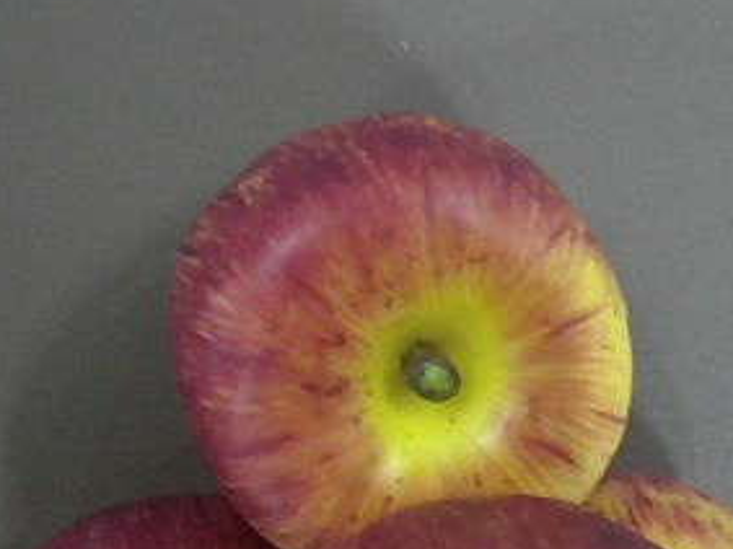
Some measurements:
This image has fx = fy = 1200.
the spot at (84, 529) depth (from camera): 19.5 cm.
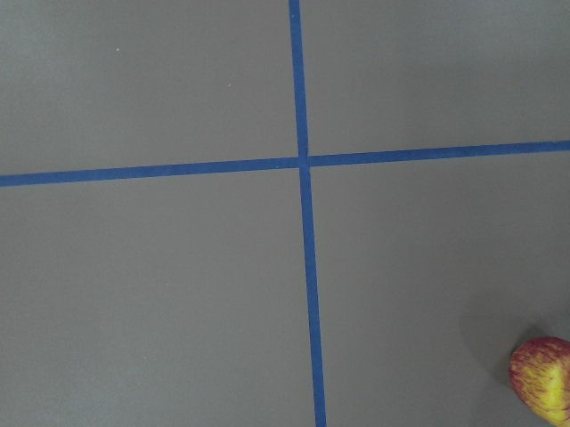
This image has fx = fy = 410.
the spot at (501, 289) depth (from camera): 38.4 cm.
